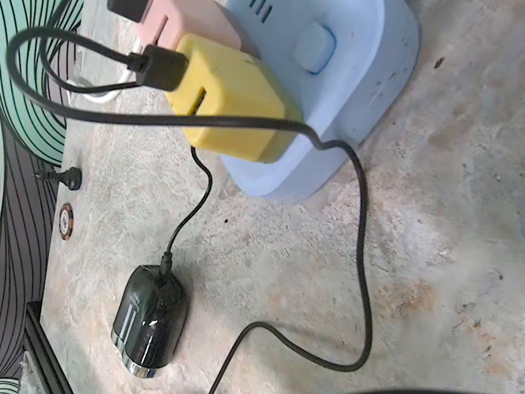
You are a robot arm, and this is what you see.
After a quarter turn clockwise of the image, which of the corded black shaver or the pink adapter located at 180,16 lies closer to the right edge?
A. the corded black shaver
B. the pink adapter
B

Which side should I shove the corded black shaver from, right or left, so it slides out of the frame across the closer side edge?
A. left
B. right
B

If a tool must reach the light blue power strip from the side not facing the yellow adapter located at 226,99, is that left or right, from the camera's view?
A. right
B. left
A

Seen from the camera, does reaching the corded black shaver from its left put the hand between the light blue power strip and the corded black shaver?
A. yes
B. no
B

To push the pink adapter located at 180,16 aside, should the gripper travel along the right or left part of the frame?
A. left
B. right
A

